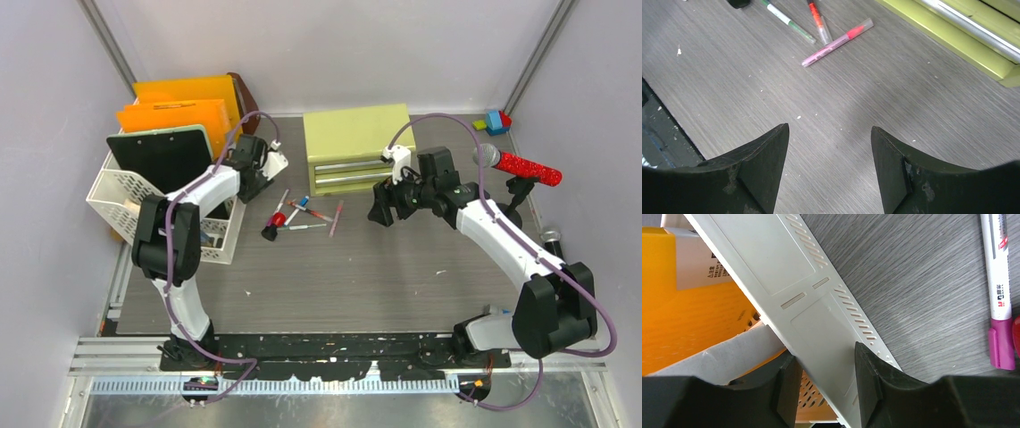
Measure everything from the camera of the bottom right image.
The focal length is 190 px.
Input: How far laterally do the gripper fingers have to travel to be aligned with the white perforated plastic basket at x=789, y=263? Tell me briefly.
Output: Close to 1.0 inches to the left.
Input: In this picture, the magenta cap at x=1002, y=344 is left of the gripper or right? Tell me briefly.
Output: Right!
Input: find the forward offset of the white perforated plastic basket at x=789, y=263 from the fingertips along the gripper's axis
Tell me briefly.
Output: 1.3 inches.
